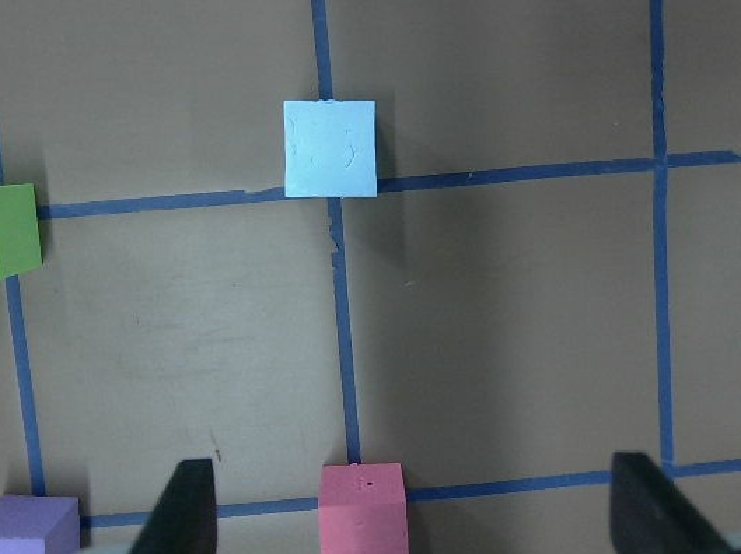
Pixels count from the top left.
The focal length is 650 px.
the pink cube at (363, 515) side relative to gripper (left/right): Left
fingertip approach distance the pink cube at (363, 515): 261 millimeters
